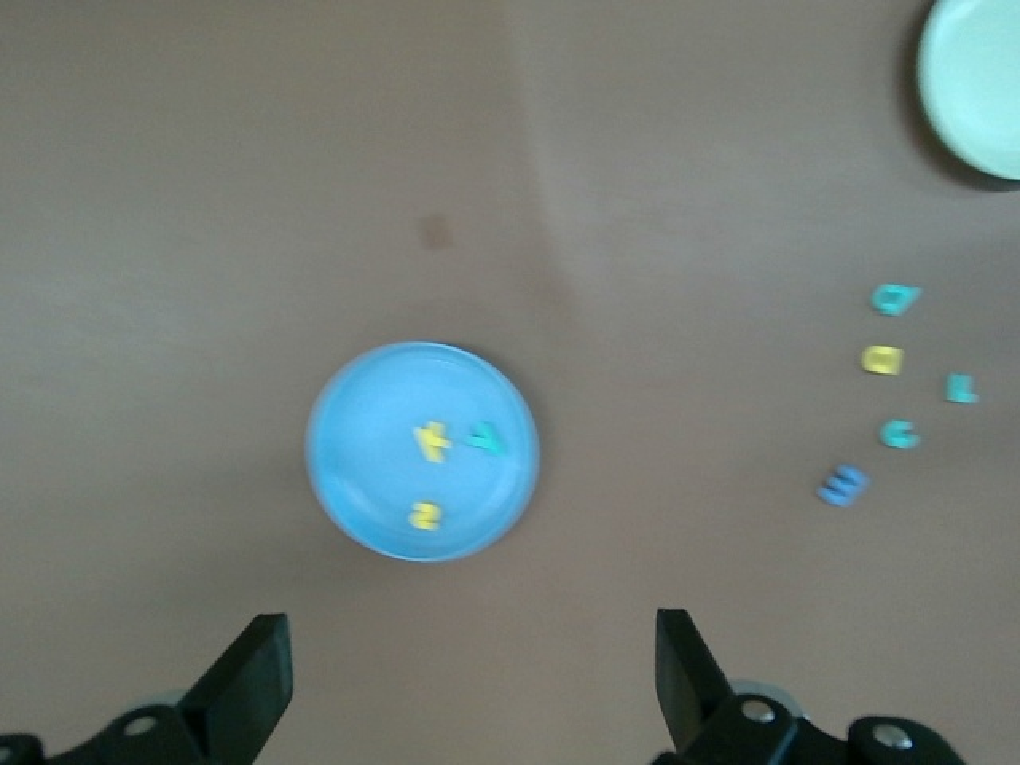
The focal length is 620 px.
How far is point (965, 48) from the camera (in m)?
0.517
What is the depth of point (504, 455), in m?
0.563
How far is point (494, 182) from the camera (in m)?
0.541
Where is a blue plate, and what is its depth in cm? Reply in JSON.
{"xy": [423, 439], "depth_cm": 56.3}
